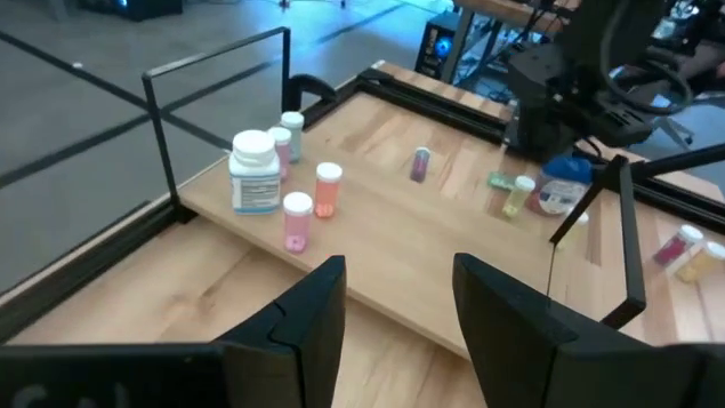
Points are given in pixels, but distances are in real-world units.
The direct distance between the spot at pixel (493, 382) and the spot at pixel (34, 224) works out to 181.1 cm.
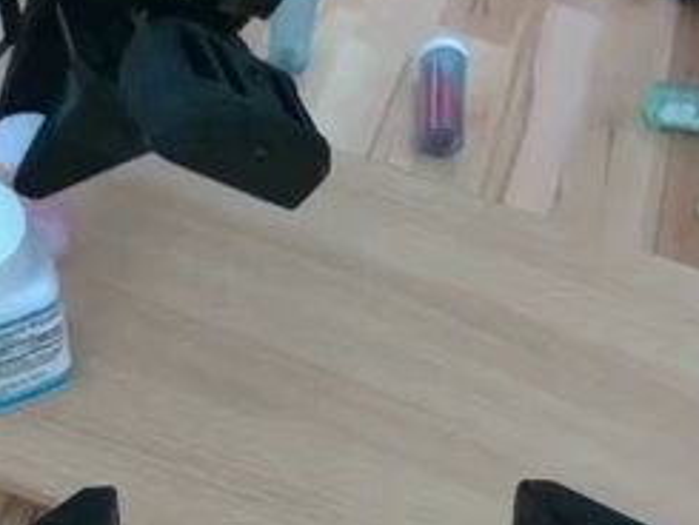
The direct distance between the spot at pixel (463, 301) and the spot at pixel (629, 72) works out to 24.3 cm.
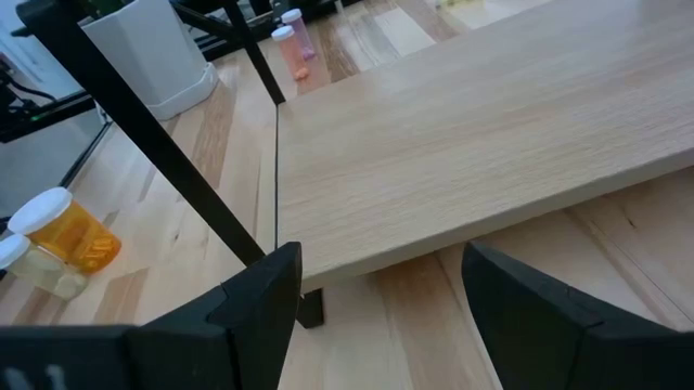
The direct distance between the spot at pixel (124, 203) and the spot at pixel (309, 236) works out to 29.1 cm.
